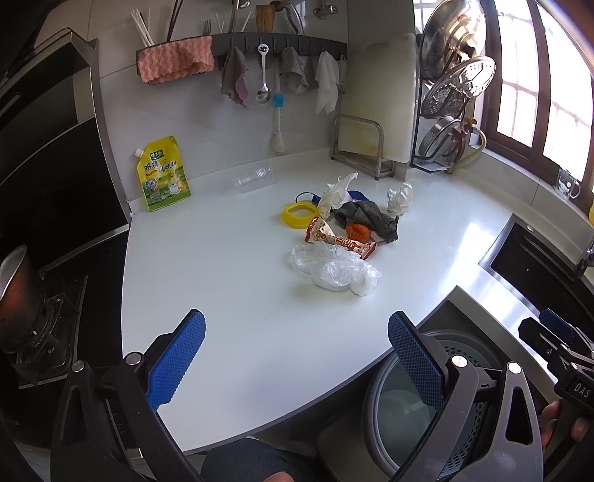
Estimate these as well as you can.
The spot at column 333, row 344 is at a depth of 24.6 centimetres.
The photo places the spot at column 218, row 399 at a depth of 19.1 centimetres.
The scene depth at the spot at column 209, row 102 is 47.4 centimetres.
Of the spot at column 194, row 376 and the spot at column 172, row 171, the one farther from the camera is the spot at column 172, row 171.
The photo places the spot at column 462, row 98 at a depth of 42.6 centimetres.
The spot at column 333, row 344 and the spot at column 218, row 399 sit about 14.6 centimetres from each other.
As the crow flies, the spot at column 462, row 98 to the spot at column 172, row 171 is 85.2 centimetres.
